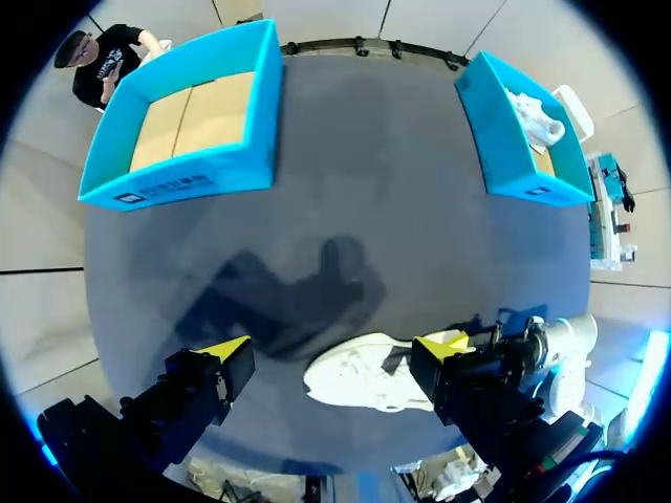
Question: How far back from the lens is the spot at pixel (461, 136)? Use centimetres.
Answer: 35.4 cm.

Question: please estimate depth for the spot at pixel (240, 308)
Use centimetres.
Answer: 33.2 cm.

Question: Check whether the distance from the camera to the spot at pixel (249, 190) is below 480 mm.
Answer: Yes.

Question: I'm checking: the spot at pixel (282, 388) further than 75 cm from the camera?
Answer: No.

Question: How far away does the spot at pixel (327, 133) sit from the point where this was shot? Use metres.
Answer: 0.340 m.

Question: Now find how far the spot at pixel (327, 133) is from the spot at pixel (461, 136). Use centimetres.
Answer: 27.9 cm.

